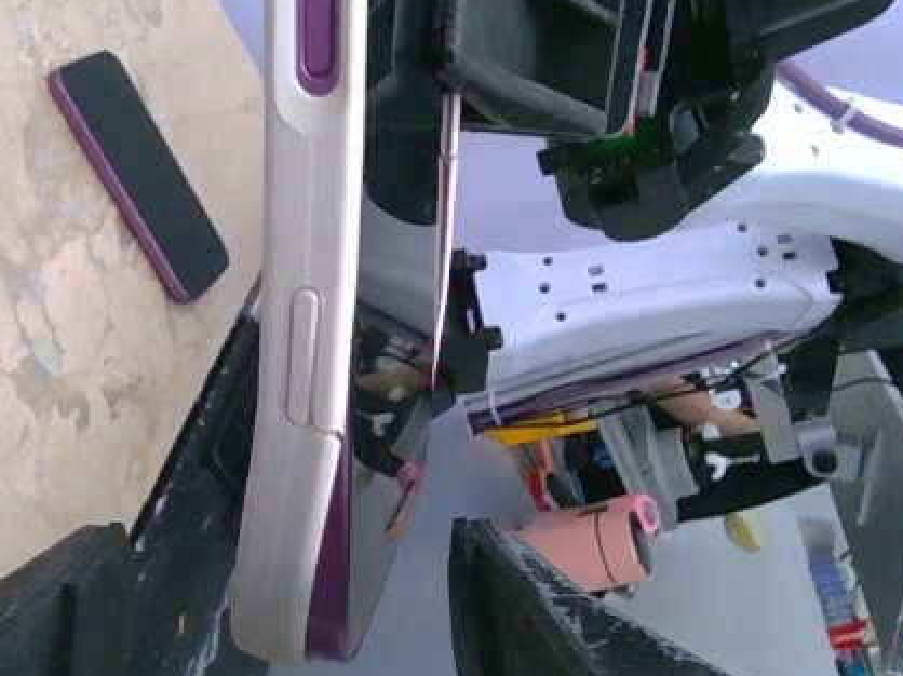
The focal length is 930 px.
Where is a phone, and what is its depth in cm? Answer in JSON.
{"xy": [89, 83], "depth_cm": 51.5}
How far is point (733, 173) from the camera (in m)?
0.341
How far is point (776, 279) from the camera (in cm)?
49.7
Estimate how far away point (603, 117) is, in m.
0.198
